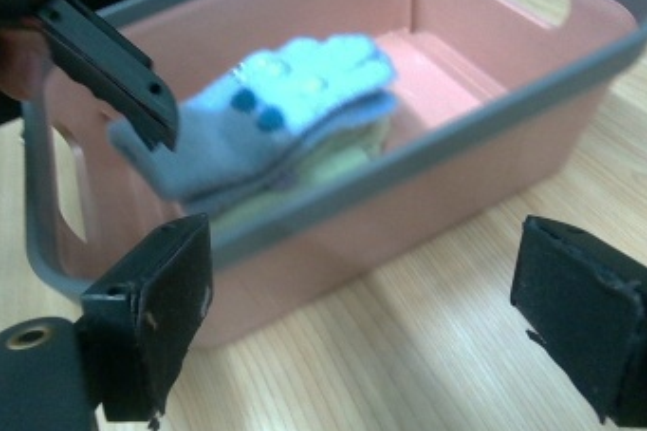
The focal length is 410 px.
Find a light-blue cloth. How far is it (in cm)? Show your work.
Position in the image: (300, 93)
Endpoints: (145, 177), (387, 58)
Size in the image = √((387 - 145)² + (177 - 58)²) = 270 px
Real size ≈ 12.5 cm
Distance from the camera = focal length × real size / size in the image = 410 × 12.5 / 270 = 19.0 cm
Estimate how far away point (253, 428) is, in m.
0.183
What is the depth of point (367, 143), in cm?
22.2
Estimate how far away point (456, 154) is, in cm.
15.3
